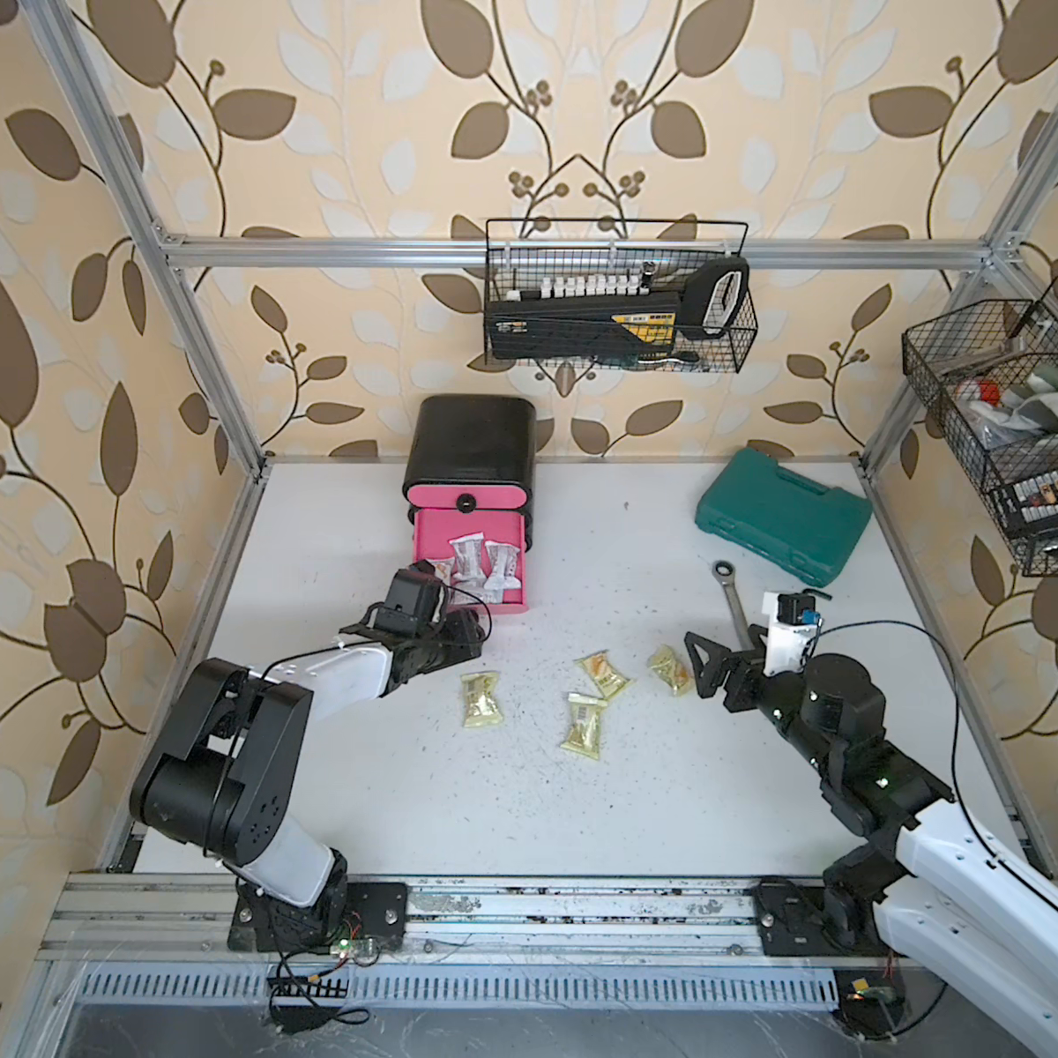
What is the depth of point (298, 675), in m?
0.539
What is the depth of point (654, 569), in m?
1.078
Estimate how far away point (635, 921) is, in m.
0.763
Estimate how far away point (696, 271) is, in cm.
84.5
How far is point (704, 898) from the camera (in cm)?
77.1
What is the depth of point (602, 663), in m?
0.946
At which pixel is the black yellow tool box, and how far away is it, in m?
(614, 324), 0.840 m
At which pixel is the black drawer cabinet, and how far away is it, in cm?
(480, 451), 101.3 cm
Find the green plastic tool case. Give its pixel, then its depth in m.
(809, 525), 1.092 m
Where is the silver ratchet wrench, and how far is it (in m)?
(723, 570), 1.064 m
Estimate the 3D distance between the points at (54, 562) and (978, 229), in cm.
128.2
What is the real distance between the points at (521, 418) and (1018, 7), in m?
0.774
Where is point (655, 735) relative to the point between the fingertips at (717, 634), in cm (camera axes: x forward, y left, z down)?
8.8, 5.9, 15.5
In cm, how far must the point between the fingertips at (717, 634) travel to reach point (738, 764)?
20.1
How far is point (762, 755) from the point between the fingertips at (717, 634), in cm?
21.0
